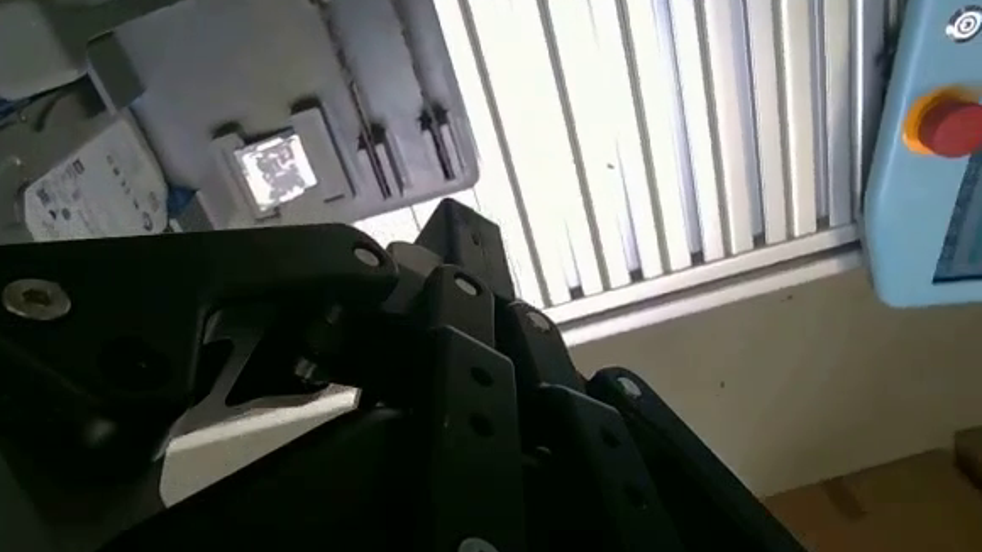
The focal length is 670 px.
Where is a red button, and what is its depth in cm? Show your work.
Location: (950, 131)
Endpoints: (949, 100), (949, 156)
Size in the image = 156 − 100 = 56 px
True size ≈ 2.8 cm
Depth = focal length × true size ÷ size in the image = 670 × 2.8 ÷ 56 = 33.5 cm
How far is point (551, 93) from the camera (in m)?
0.372
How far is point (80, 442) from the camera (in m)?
0.067
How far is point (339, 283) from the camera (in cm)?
10.3
